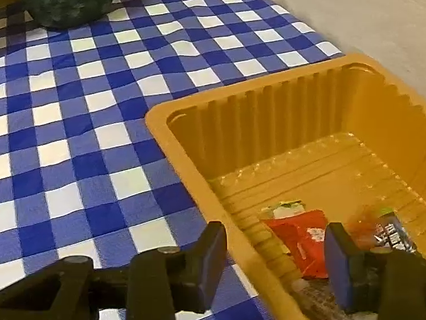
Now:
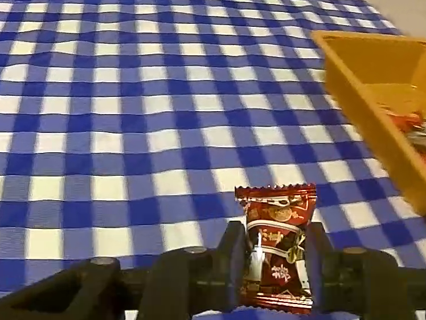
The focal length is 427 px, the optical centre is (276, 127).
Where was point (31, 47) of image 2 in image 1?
out of view
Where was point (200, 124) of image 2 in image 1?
out of view
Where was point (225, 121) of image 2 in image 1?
hidden
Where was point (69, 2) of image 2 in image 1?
out of view
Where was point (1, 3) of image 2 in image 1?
out of view
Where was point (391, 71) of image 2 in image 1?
[308, 124]
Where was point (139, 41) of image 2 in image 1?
out of view
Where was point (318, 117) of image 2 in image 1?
hidden
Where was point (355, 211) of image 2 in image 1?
out of view
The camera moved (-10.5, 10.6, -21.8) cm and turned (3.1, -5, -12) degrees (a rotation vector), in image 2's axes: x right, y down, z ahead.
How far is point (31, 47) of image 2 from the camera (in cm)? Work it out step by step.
In image 1: out of view, so can't triangulate
Estimated depth ≈ 45.6 cm
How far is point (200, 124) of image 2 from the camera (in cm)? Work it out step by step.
In image 1: out of view, so can't triangulate
Estimated depth ≈ 43.2 cm
